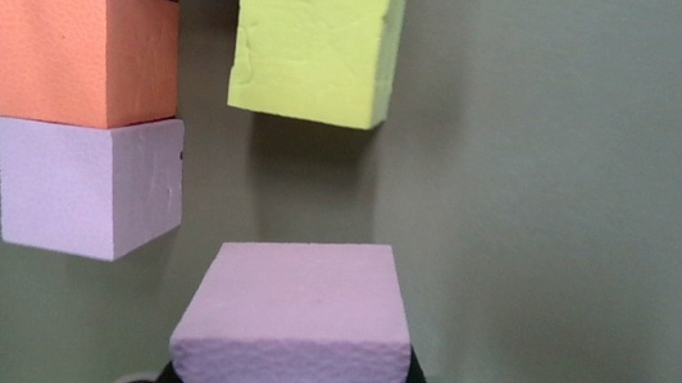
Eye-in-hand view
Operator: In the camera's view, which way would the pink block at 292,346 need to slide to line up with the lilac-pink foam cube at 92,192: right or left?
Robot: left
Operator: To grab the lilac-pink foam cube at 92,192 from the side while staying clear of the pink block at 292,346, approach from its left or right side, camera's view?
Robot: left
Operator: Judging sizes from this photo as if everything were the same distance away, would you underestimate or overestimate the size of the square yellow foam cube at 321,12 relative to the pink block at 292,346?
Robot: underestimate
Operator: Would the lilac-pink foam cube at 92,192 need a longer hook than the pink block at 292,346 to pull it in to the camera?
Robot: yes
